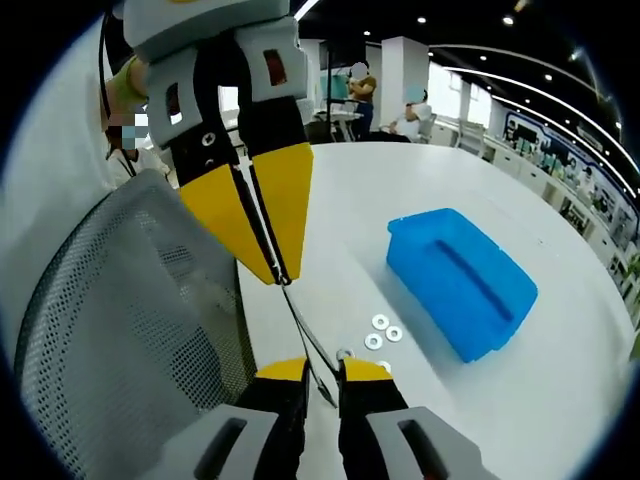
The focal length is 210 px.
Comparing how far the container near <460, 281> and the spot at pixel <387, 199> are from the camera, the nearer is the container near <460, 281>.
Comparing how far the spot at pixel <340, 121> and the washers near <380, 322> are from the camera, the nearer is the washers near <380, 322>.
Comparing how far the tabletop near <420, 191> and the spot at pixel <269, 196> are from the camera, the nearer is the spot at pixel <269, 196>.
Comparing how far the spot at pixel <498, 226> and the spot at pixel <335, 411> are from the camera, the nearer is the spot at pixel <335, 411>.
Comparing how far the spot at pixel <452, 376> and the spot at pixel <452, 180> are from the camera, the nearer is the spot at pixel <452, 376>.
